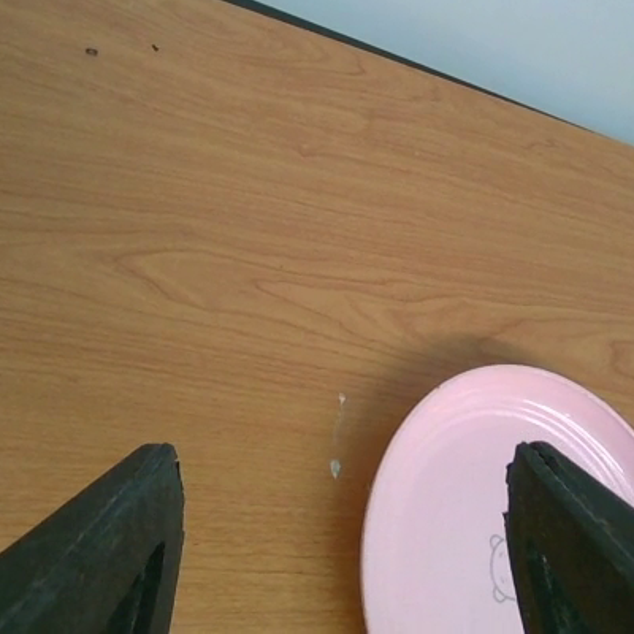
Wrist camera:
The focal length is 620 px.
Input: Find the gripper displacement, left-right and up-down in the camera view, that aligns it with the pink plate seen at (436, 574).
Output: right: 4.5 centimeters, down: 18.6 centimeters
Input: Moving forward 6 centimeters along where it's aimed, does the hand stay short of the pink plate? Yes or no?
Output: yes
